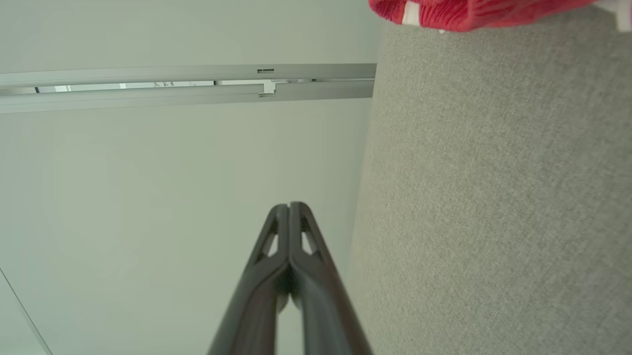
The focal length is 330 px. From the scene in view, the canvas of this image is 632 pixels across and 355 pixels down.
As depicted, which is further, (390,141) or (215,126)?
(215,126)

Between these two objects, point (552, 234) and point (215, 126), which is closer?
point (552, 234)

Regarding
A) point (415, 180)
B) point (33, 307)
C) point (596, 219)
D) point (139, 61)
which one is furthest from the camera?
point (33, 307)

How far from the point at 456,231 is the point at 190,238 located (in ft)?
2.177

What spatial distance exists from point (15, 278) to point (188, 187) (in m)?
0.529

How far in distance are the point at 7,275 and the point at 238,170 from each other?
660mm

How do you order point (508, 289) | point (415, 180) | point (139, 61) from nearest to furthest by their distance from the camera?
point (508, 289) → point (415, 180) → point (139, 61)

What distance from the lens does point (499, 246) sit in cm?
18.4

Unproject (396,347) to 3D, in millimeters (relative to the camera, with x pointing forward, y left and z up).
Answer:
(317, -76, -162)

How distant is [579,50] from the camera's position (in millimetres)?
140

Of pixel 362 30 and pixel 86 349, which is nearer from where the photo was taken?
pixel 362 30

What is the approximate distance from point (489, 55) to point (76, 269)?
92.5 cm

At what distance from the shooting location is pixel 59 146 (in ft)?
1.970

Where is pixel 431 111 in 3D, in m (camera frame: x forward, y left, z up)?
(0.251, -0.083, 0.047)

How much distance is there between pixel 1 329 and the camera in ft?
2.591

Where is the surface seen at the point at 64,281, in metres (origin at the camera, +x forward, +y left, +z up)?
(0.747, 0.631, -0.263)

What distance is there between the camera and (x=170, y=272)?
2.583 feet

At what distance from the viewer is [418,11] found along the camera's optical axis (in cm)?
17.7

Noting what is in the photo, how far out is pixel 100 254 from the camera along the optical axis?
0.731 meters

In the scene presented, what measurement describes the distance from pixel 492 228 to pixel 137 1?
23.79 inches

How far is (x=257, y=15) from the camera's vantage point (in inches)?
21.83

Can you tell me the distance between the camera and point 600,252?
135 mm

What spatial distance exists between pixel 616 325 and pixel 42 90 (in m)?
0.779
